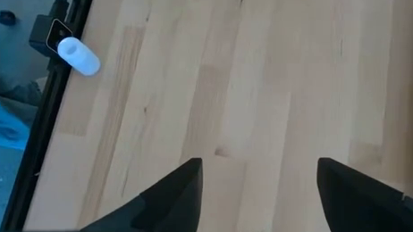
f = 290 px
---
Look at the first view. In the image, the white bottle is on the left.
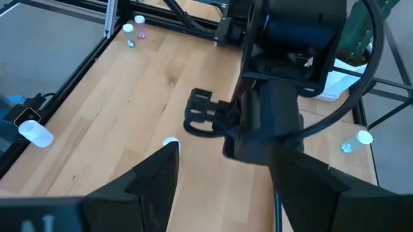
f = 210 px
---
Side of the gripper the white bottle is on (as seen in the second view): left
